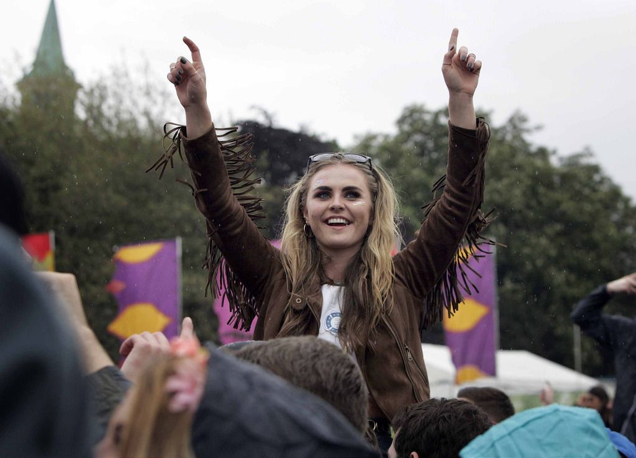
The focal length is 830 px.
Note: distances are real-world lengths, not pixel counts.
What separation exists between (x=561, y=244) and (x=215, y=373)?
27.8m

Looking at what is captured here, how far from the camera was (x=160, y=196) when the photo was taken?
2056 centimetres

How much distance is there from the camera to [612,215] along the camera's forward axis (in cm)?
2962

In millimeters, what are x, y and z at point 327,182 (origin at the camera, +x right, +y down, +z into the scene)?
(31, -159, 2844)

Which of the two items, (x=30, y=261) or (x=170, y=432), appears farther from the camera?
(x=30, y=261)

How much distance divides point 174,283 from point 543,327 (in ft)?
69.6

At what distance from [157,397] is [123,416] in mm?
56

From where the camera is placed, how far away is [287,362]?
138cm

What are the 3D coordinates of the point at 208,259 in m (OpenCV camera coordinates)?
(-0.37, 0.10, 2.83)

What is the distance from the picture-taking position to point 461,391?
4910 mm

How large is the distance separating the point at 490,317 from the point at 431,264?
25.9 feet

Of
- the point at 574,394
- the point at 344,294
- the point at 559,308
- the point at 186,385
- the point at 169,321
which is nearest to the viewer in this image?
the point at 186,385

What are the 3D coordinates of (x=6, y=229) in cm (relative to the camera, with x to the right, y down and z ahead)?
(-30, 0, 79)

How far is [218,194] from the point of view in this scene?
2555 mm

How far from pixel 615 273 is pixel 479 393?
2554cm

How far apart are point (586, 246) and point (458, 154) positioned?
27130 mm

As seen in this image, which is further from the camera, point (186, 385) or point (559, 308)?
point (559, 308)

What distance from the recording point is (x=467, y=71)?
260cm

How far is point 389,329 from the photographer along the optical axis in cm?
257

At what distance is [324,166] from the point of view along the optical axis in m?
2.93

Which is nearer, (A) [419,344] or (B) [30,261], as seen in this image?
(B) [30,261]

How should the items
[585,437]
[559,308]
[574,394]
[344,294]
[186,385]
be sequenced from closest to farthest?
[186,385]
[585,437]
[344,294]
[574,394]
[559,308]

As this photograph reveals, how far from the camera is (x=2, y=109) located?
19.1 m
